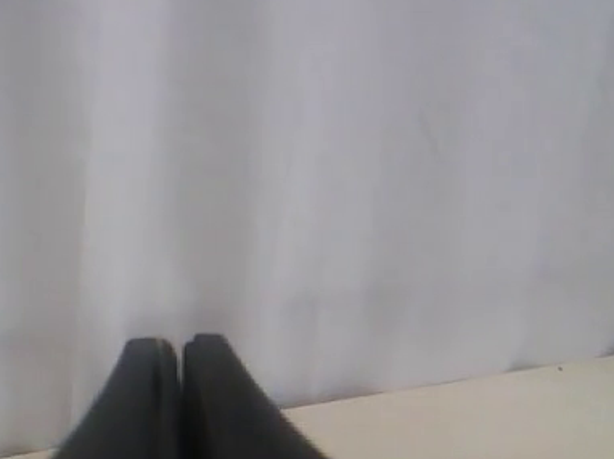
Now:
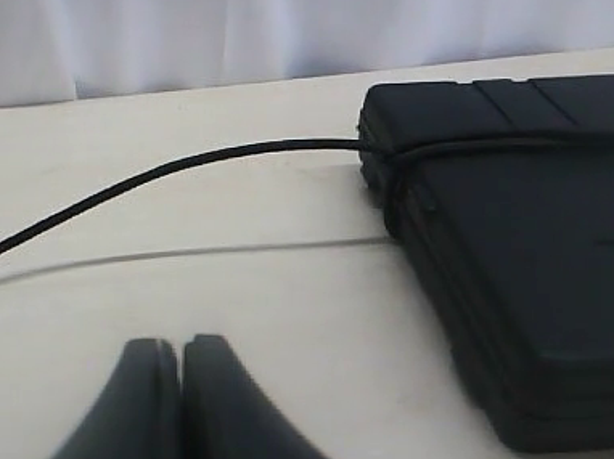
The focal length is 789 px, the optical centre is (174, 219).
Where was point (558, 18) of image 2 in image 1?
[374, 362]
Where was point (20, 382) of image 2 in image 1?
out of view
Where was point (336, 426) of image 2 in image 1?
out of view
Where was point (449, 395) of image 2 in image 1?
out of view
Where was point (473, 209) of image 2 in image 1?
out of view
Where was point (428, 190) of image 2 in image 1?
out of view
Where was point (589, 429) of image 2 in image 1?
out of view
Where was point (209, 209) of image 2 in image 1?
out of view
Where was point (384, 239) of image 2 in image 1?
out of view
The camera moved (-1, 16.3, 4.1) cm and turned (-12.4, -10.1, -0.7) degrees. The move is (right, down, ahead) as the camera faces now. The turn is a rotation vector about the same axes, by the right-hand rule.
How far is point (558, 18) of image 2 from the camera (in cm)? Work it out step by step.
In image 1: (374, 362)
Lens distortion: small
Corrected for the turn = (374, 362) rotated by (12.4, 10.1, 0.7) degrees = (526, 196)
Shift in y = 196 - 18 = 178 px
Pixels from centre = 196 - 219 = -23 px
Depth = (focal length × move down - pixels from centre × move ahead) / shift = (789 × 16.3 - (-23) × 4.1) / 178 = (12860.7 - (-94.3)) / 178 = 12955 / 178 = 72.8 cm
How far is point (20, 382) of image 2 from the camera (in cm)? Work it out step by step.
In image 1: out of view, so can't triangulate
Estimated depth ≈ 39.7 cm
